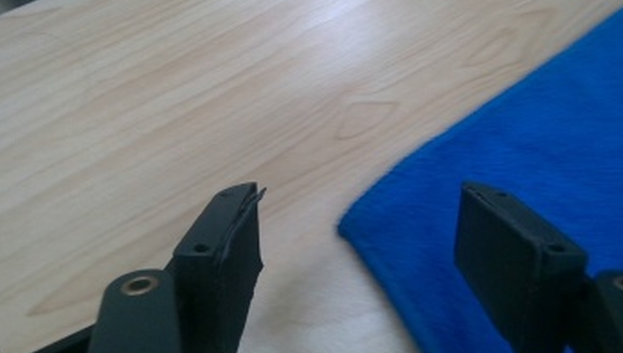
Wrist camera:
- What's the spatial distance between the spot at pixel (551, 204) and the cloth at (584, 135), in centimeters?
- About 3.6 centimeters, straight-line.
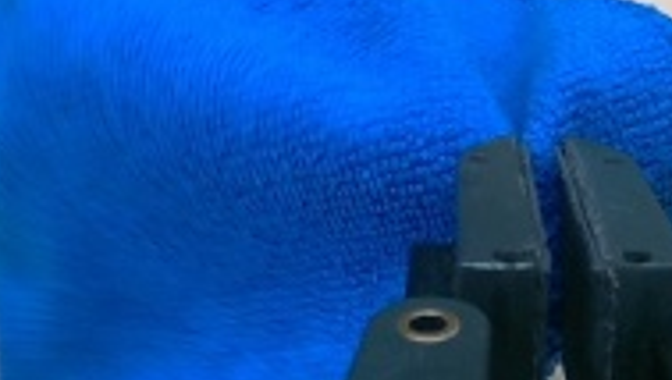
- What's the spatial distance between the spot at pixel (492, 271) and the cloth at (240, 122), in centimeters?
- About 5.3 centimeters, straight-line.
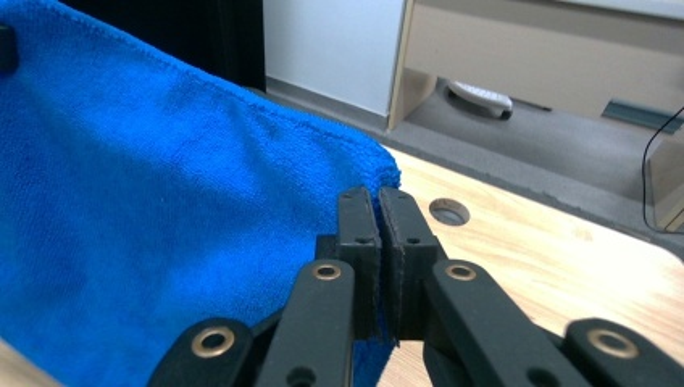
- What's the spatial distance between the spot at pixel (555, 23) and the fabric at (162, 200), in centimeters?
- About 139.2 centimeters, straight-line.
